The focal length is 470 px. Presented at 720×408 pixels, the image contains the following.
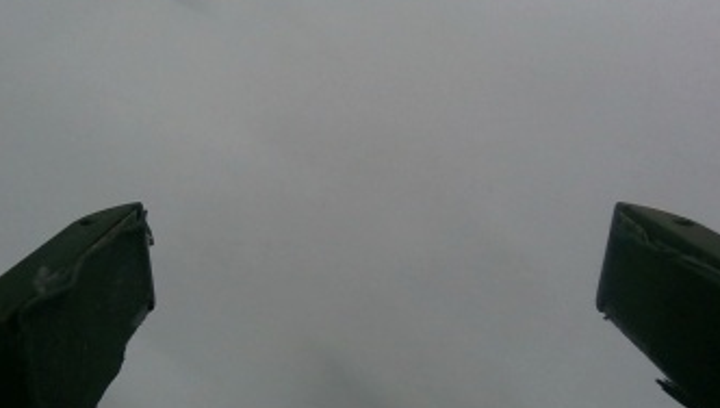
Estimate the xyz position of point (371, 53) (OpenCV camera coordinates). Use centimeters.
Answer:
(0.6, -8.0, 24.8)

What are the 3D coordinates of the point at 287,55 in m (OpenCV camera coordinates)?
(-0.038, -0.077, 0.239)

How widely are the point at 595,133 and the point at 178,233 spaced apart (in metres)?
0.199

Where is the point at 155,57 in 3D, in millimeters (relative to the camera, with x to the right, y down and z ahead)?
(-102, -73, 227)

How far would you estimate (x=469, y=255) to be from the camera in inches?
7.57

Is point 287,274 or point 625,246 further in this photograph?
point 287,274

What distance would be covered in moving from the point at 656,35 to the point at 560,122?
107 mm

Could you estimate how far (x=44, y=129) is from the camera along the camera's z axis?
0.197 metres

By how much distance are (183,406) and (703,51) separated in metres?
0.327

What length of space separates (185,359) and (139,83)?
13.3 cm

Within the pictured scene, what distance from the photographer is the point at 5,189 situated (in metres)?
0.180

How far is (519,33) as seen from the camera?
271 mm

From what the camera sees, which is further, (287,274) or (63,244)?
(287,274)

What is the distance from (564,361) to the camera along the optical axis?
17.5 cm

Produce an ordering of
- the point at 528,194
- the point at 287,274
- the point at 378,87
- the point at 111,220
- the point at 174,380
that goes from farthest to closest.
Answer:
1. the point at 378,87
2. the point at 528,194
3. the point at 287,274
4. the point at 174,380
5. the point at 111,220

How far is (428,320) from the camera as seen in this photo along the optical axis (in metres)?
0.176

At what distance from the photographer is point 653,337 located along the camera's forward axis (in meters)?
0.082

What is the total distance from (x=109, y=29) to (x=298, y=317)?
0.593 ft

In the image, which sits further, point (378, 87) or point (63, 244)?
point (378, 87)

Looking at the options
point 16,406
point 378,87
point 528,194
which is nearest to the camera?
point 16,406

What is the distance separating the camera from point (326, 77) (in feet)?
0.767

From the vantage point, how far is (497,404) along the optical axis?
0.164 m

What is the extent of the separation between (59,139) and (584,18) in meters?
0.292
